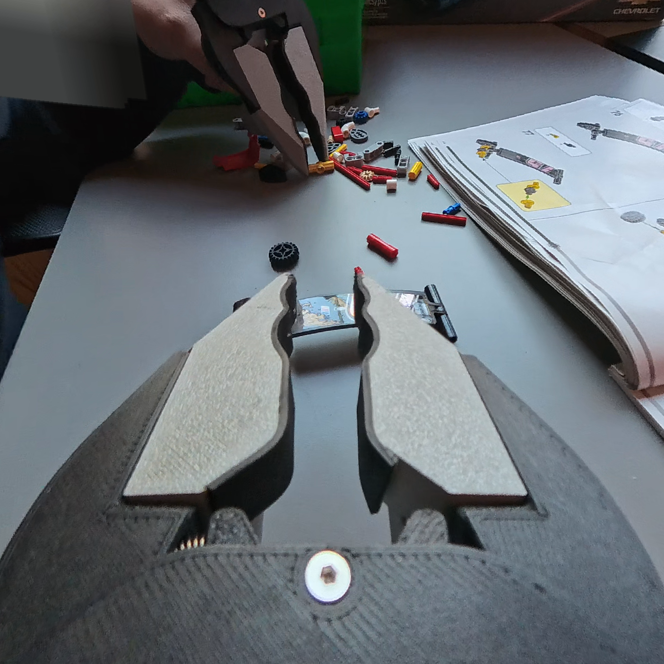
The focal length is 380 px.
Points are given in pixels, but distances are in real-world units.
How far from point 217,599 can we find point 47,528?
0.103ft

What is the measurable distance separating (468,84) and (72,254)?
421mm

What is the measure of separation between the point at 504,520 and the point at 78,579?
63mm

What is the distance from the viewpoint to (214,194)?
324mm

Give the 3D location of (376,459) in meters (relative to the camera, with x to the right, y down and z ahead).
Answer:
(0.008, 0.023, 0.073)

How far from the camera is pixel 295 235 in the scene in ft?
0.92

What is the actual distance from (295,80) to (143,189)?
0.17m

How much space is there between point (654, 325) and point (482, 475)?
6.49 inches

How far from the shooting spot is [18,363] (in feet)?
0.77

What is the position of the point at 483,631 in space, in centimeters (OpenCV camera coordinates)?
(1.8, 3.5, 4.7)

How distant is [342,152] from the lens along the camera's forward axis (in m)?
0.34

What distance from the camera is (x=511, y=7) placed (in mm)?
482

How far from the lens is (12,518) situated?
179 millimetres

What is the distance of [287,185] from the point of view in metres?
0.32

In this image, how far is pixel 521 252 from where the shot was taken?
22.9 cm

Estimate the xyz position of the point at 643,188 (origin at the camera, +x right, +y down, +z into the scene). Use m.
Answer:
(0.208, -0.097, 0.254)

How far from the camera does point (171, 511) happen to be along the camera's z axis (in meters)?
0.06

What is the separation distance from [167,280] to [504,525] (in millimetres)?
259
